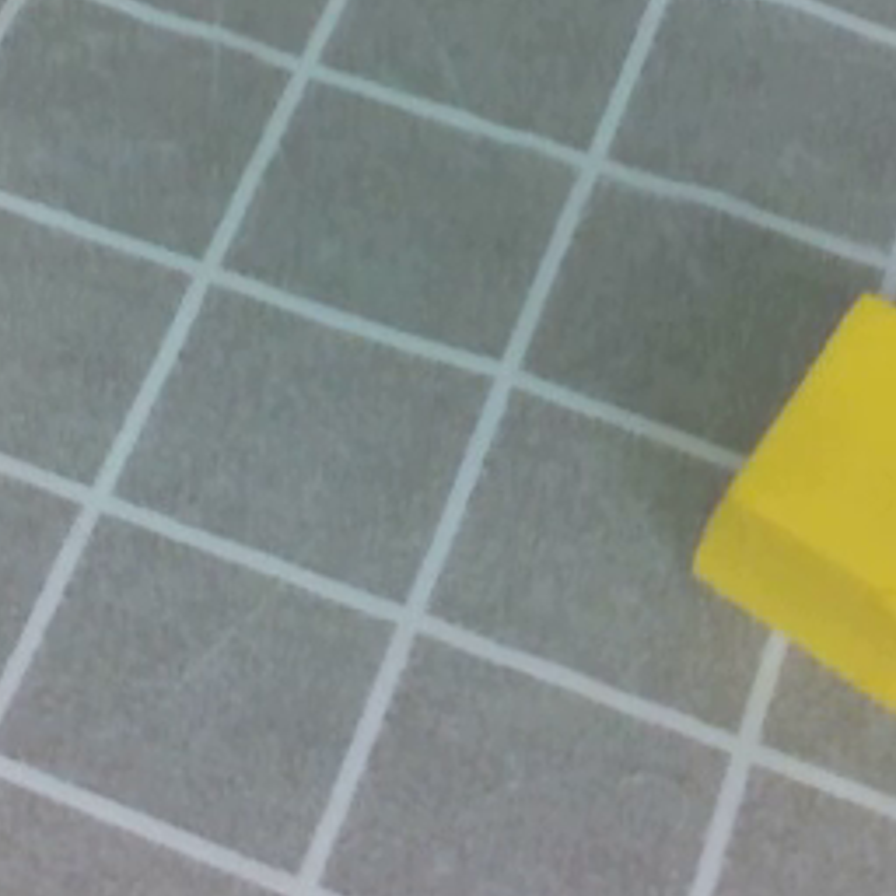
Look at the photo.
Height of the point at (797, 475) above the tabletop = 3.5 centimetres
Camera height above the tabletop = 28.6 centimetres
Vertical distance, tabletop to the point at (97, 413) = 0.0 centimetres
